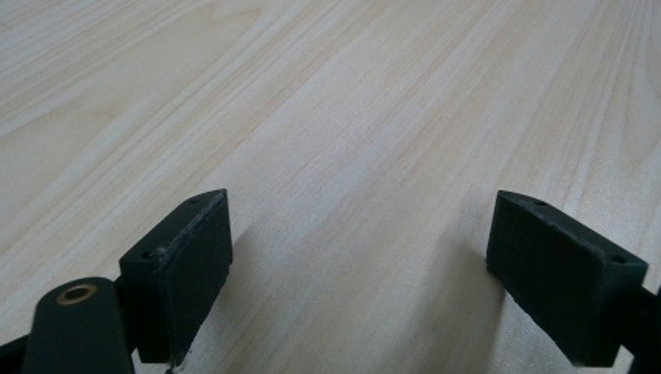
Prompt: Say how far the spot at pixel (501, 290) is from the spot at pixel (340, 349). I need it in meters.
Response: 0.051m.

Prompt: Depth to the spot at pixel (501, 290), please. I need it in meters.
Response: 0.101m.

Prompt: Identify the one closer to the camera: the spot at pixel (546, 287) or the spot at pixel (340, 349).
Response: The spot at pixel (546, 287).

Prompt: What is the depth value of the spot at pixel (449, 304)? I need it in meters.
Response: 0.099m.

